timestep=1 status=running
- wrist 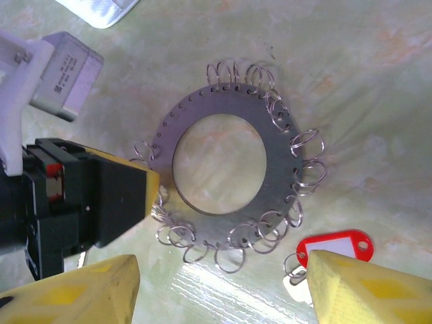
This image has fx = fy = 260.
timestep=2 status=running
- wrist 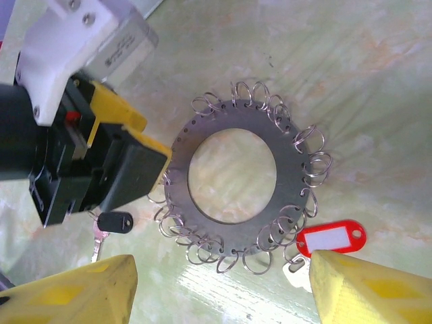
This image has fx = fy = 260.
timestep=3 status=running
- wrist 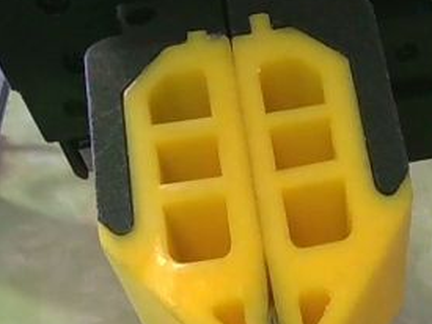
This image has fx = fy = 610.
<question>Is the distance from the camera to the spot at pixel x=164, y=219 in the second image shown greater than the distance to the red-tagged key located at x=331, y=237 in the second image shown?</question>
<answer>Yes</answer>
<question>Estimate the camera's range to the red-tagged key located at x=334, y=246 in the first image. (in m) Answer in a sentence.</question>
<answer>I'd say 0.177 meters.</answer>
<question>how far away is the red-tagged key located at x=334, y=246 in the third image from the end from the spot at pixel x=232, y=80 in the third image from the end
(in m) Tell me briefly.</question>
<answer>Approximately 0.152 meters.</answer>
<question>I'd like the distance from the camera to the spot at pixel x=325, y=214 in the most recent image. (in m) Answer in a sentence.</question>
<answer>It's 0.101 meters away.</answer>
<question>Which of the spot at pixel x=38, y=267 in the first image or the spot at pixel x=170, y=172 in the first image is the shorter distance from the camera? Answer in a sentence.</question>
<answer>The closer one is the spot at pixel x=38, y=267 in the first image.</answer>
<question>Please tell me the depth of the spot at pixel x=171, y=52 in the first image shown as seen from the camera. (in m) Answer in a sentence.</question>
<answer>It's roughly 0.258 meters from the lens.</answer>
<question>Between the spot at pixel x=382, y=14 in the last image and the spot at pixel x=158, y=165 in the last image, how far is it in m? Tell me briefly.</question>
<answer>About 0.070 meters, straight-line.</answer>
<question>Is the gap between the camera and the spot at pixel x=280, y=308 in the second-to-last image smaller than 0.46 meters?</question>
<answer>Yes</answer>
